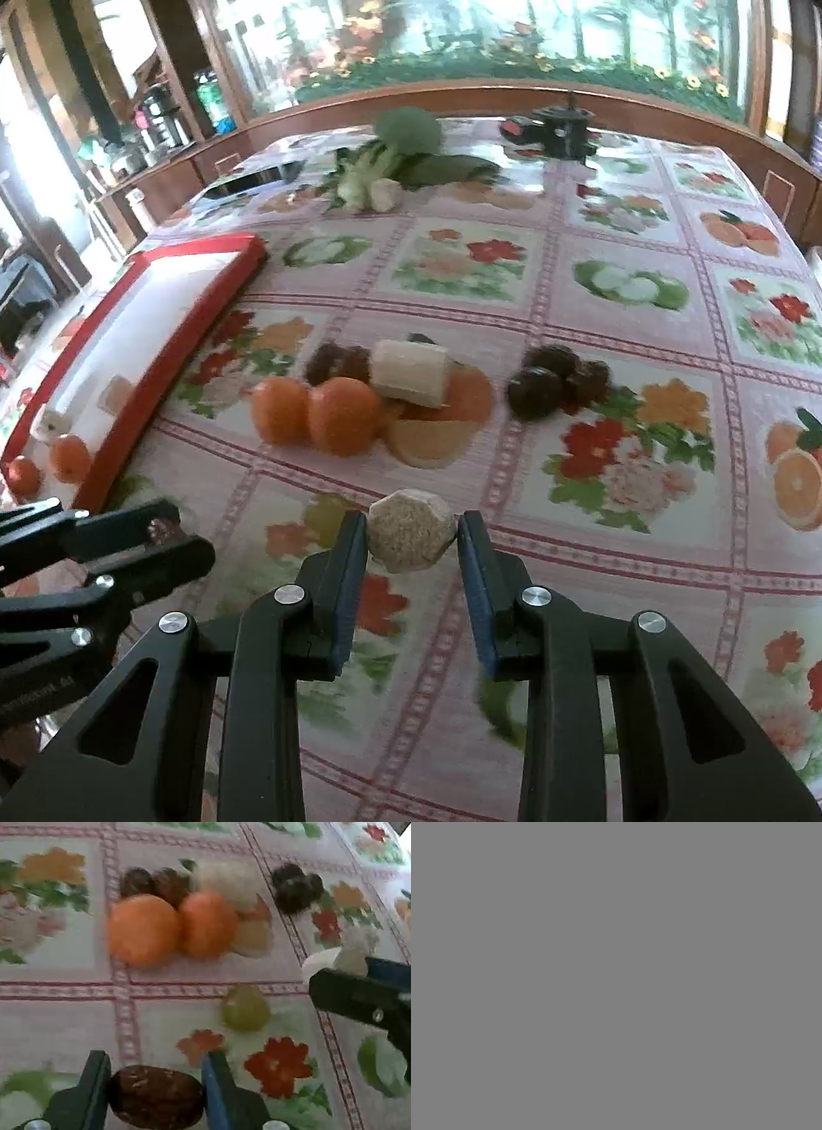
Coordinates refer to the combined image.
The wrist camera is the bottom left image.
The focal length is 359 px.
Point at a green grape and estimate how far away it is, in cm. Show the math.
Position in the image: (245, 1010)
Opposite edges: (237, 984), (250, 1033)
Apparent size = sqrt((250 - 237)^2 + (1033 - 984)^2) = 51 px
Actual size: about 2.6 cm
Distance from the camera = focal length * actual size / apparent size = 359 * 2.6 / 51 = 18.3 cm
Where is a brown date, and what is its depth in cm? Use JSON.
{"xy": [155, 1097], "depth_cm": 10.6}
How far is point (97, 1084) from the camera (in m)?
0.100
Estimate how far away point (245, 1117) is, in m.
0.083
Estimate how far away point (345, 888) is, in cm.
28.1
